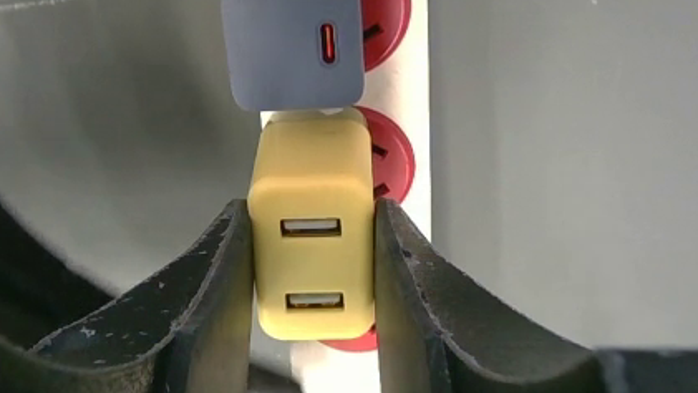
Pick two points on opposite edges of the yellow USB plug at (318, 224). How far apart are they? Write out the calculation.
True size ≈ 2.4 cm
Opposite edges: (253, 227), (372, 223)
Size in pixels = √((372 - 253)² + (227 - 223)²) = 119 px
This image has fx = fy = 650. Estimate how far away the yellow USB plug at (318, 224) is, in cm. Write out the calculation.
Distance = focal length × true size / size in pixels = 650 × 2.4 / 119 = 13.1 cm
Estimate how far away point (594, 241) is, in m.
0.226
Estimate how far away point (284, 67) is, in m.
0.139
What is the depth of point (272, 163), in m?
0.136
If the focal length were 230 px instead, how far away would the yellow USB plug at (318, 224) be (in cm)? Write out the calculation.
Distance = focal length × true size / size in pixels = 230 × 2.4 / 119 = 4.6 cm
